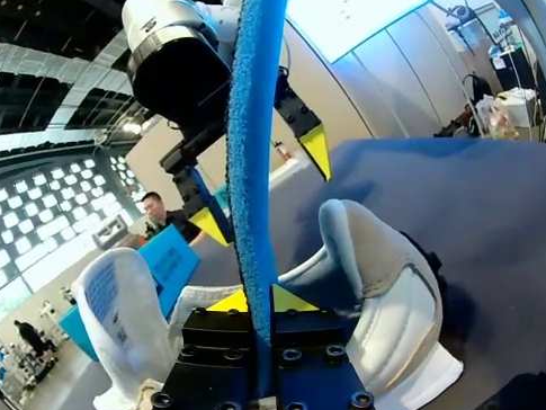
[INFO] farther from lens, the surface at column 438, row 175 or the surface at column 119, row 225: The surface at column 119, row 225
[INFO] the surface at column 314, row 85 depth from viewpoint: 1.84 meters
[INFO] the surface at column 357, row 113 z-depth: 1.90 meters
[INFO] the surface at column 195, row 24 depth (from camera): 0.18 meters
